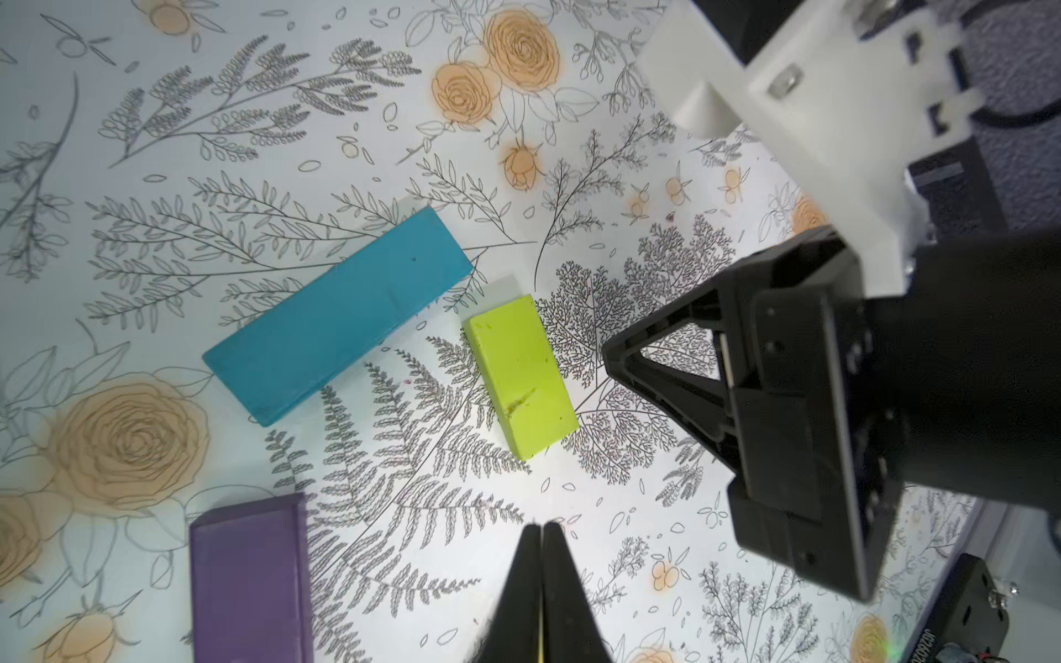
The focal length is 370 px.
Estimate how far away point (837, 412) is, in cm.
6.9
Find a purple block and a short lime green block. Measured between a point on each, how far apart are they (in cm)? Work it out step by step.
Purple block: at (247, 579), depth ≈ 11.9 cm
Short lime green block: at (519, 375), depth ≈ 15.5 cm
Difference across the image ≈ 10.3 cm
Depth difference = 15.5 − 11.9 = 3.6 cm
Straight-line distance = √(difference across the image² + depth difference²) = √(10.3² + 3.6²) = 10.9 cm
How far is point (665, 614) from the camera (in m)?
0.191
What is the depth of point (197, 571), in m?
0.114
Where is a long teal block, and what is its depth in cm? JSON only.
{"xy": [339, 315], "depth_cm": 13.3}
